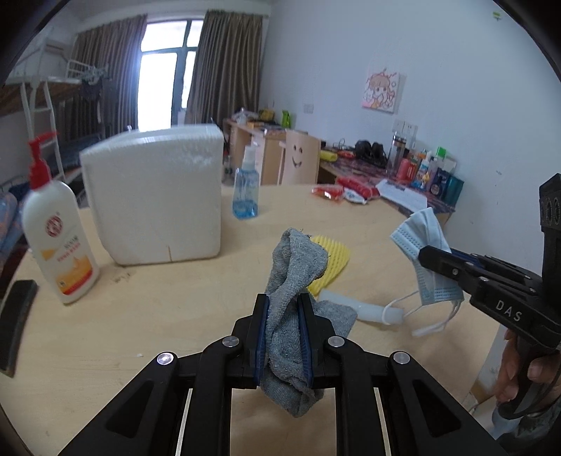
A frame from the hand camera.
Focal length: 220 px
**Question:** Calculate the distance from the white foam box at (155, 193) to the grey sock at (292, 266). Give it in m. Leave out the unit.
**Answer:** 0.186

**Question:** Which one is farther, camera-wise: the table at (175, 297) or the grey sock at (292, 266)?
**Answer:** table

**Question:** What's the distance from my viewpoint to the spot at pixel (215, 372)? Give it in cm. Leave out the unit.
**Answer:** 5.9

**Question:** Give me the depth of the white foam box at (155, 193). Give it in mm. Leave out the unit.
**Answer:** 201

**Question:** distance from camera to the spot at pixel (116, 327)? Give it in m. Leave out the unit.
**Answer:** 0.166

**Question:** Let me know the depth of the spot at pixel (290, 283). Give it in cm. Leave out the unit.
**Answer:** 9.9

